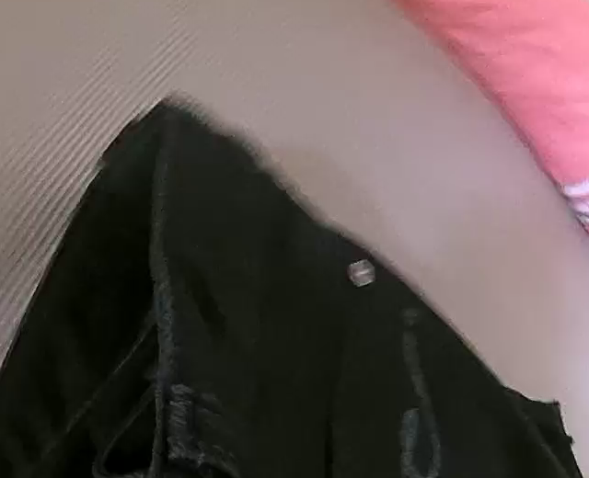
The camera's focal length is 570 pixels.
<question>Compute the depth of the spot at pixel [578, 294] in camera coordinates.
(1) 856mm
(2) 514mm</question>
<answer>(2)</answer>
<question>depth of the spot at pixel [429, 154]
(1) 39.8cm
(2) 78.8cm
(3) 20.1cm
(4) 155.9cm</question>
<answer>(1)</answer>
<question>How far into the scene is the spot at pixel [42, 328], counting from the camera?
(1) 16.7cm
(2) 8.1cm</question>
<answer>(1)</answer>
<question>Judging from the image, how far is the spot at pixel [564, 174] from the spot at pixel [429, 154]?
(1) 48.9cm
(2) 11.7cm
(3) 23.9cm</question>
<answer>(3)</answer>
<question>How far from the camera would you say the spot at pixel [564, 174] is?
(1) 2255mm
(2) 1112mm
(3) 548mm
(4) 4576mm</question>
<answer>(3)</answer>
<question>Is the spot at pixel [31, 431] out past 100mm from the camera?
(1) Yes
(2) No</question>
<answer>(1)</answer>
